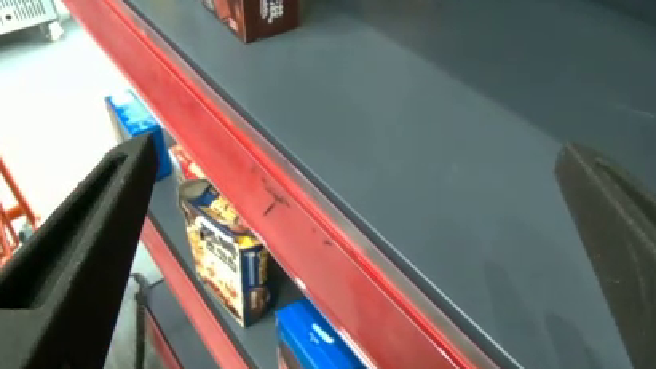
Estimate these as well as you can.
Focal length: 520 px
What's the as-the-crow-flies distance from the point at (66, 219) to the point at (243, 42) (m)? 0.285
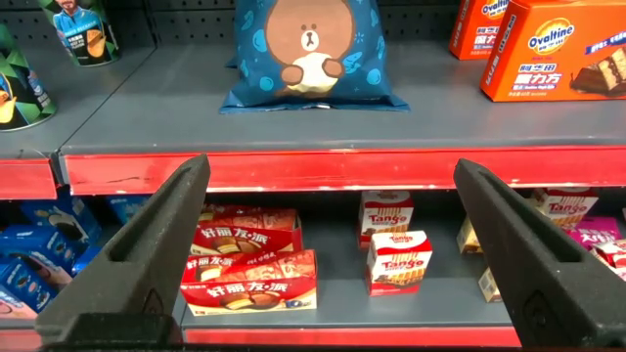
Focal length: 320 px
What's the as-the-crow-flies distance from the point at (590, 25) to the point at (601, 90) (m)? 0.086
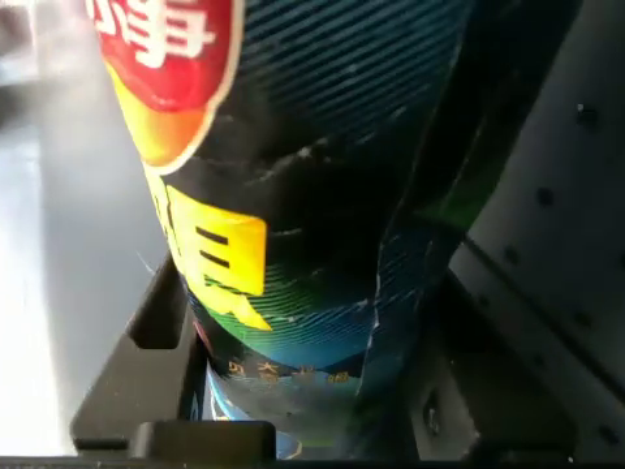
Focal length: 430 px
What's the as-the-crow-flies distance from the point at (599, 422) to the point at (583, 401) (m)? 0.006
